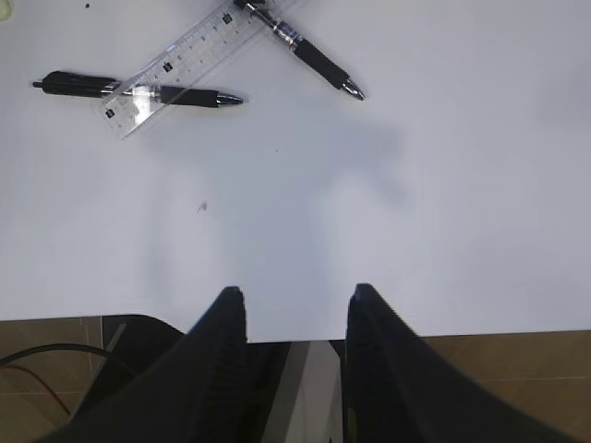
Which horizontal and vertical shift centers the end effector on the ruler? (Unit: millimeters) A rough figure will do. Write numbers in words.
=> fifty-two millimetres to the left, then forty-three millimetres up
How far is the ruler from me, looking through this camera? (Unit: millimeters) A rough figure will do. Write numbers in words.
=> two hundred ninety-four millimetres
How far forward along the tool axis does the pen located at x=288, y=36 sit relative to the gripper's fingertips? (Unit: millimeters) A rough figure will do. Write numbers in words.
=> two hundred six millimetres
